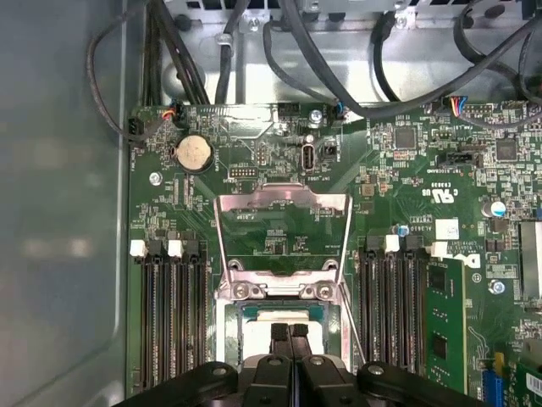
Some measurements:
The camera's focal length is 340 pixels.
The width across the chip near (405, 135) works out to 0.012 m.
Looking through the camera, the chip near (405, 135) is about 0.195 m away.
